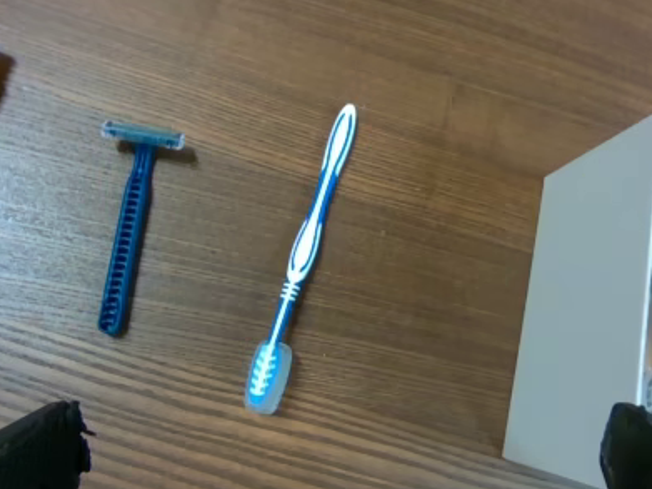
[request] depth of the surface at x=62, y=451
[reply] Its depth is about 91 millimetres.
[request] I need to know which of the surface at x=631, y=92 and the surface at x=110, y=221 is farther from the camera.
[reply] The surface at x=631, y=92 is more distant.
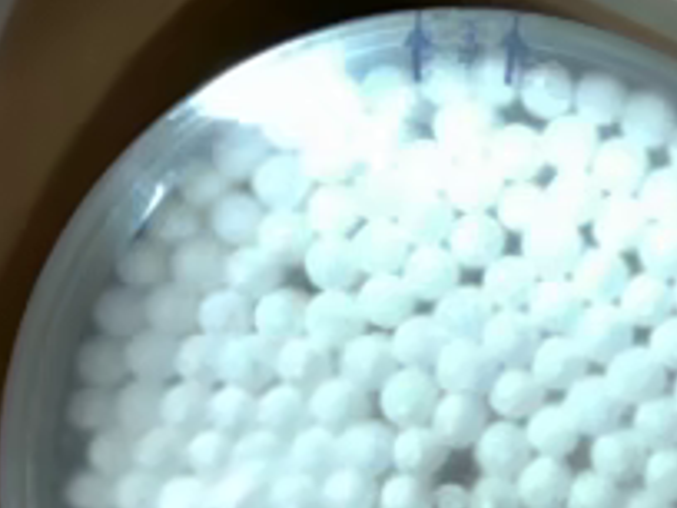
[request] depth of the surface at x=625, y=423
[reply] Its depth is about 85 millimetres.
